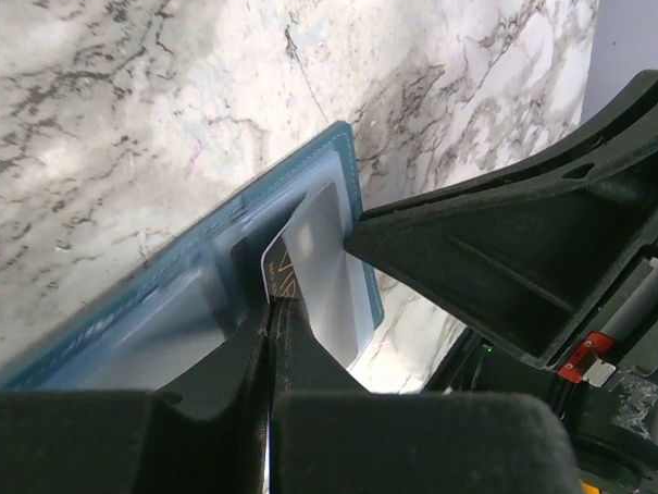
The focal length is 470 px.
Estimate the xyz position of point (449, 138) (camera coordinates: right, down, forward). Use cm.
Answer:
(6.4, -5.8, 25.6)

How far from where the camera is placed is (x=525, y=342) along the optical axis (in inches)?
6.65

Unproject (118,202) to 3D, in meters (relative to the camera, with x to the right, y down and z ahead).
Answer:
(-0.052, -0.011, 0.113)

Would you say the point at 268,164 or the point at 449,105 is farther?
the point at 449,105

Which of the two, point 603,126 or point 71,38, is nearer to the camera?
point 71,38

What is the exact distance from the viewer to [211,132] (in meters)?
0.13

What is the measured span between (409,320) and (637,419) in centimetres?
15.9

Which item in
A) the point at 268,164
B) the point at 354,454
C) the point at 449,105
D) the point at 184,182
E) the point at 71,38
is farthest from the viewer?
the point at 449,105

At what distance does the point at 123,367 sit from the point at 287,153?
0.08 meters

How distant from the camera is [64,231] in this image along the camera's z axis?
10.5cm

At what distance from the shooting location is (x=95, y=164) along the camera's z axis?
0.349ft

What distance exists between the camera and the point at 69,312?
0.362 ft

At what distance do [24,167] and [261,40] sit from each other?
0.246 ft

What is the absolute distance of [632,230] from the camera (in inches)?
5.84

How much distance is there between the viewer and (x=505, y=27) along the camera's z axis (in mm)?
277

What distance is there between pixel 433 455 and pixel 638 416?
34.0 centimetres

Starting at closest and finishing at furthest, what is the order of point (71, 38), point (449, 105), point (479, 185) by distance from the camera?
point (71, 38), point (479, 185), point (449, 105)

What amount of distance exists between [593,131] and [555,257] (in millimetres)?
49

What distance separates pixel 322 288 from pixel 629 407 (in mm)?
239

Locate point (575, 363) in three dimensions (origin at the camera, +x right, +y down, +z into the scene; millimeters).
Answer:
(83, 39, 163)

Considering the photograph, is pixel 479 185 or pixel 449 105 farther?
pixel 449 105

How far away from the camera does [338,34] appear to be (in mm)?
163

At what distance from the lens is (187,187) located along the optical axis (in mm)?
129
